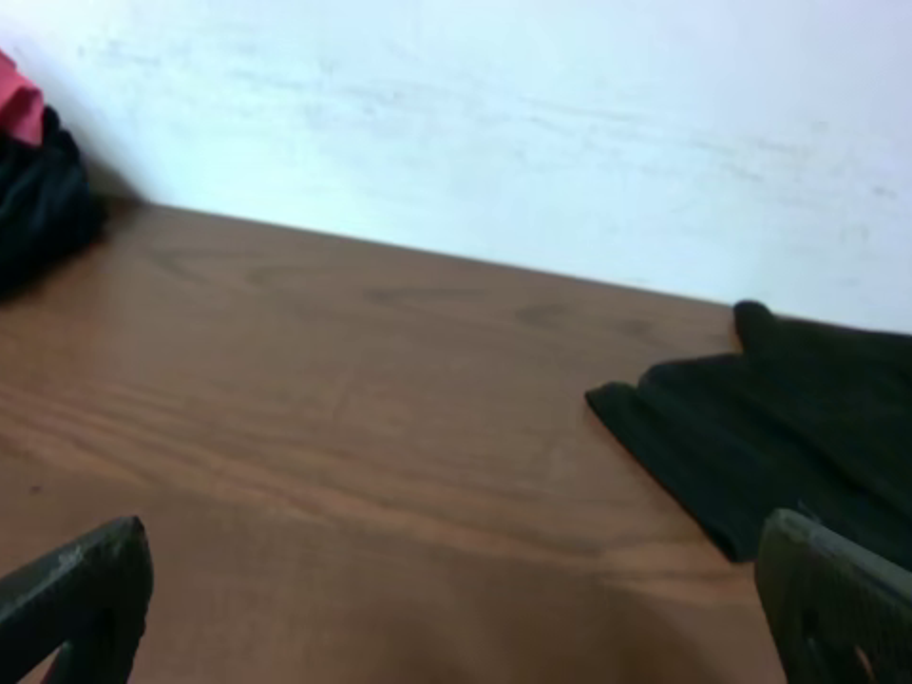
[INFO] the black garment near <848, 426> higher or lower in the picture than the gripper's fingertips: higher
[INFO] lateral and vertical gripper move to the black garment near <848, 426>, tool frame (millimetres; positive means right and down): 280, 164
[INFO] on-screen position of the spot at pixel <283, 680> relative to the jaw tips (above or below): below
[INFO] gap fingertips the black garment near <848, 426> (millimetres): 439
